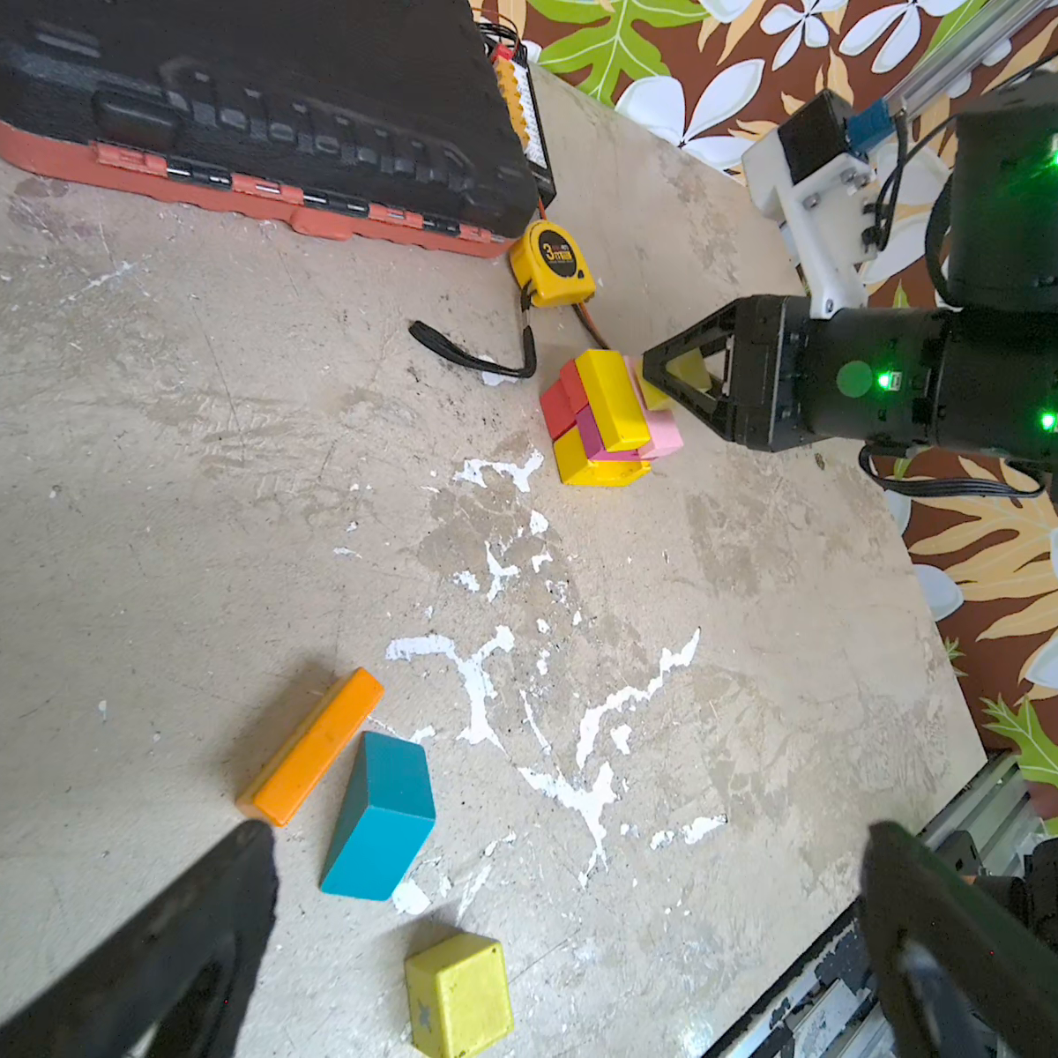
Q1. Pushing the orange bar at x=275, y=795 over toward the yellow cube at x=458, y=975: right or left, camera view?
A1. right

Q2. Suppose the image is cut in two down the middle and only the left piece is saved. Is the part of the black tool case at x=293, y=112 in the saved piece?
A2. yes

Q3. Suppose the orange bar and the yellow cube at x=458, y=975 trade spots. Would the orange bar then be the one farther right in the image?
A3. yes

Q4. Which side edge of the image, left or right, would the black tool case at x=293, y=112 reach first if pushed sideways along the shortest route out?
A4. left

